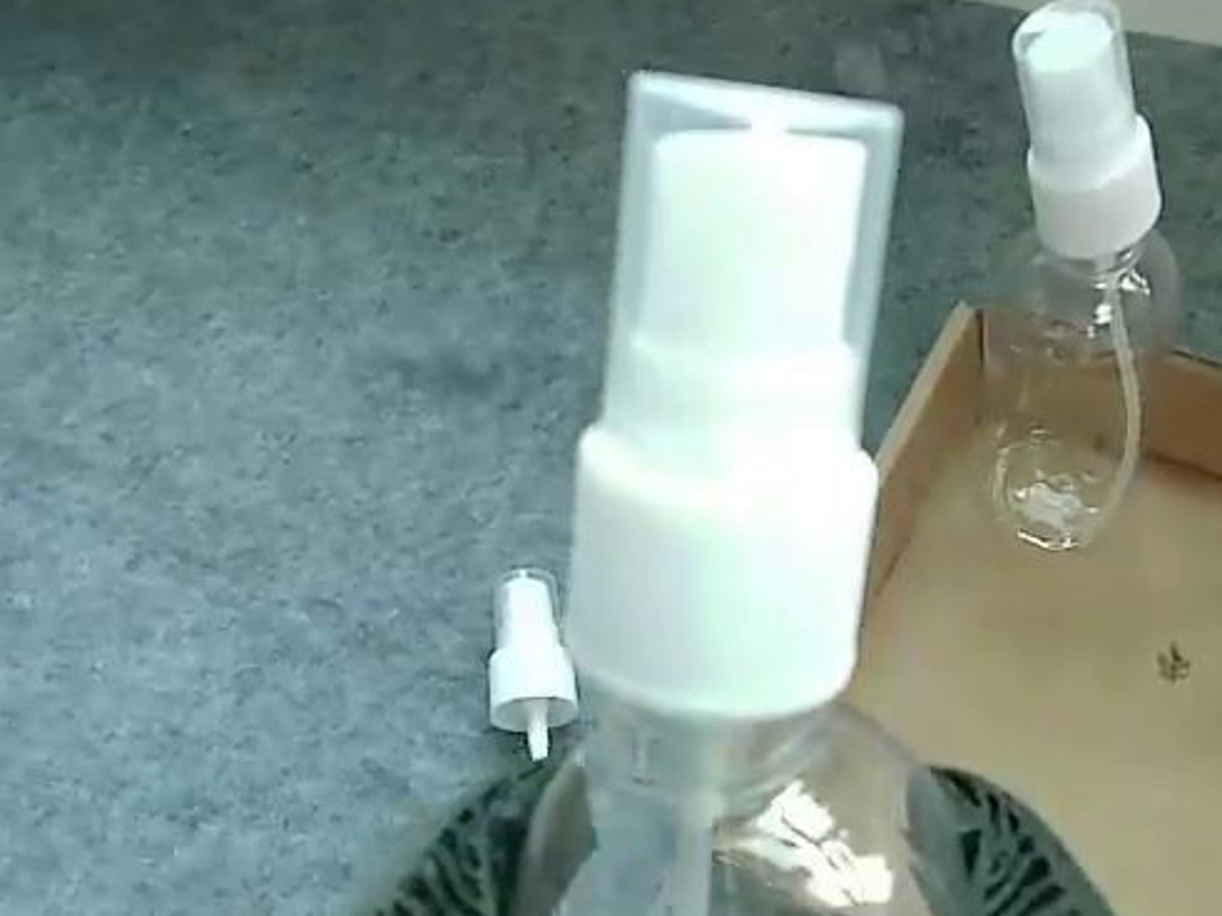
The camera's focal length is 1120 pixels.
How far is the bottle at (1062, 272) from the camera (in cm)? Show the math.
True size ~ 3.5 cm
Edge pixels: (999, 272), (1175, 272)
Size in the image = 1175 - 999 = 176 px
Depth = focal length * true size / size in the image = 1120 * 3.5 / 176 = 22.3 cm
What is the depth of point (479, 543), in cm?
32.6
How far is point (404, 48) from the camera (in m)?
0.41
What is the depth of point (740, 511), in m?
0.08
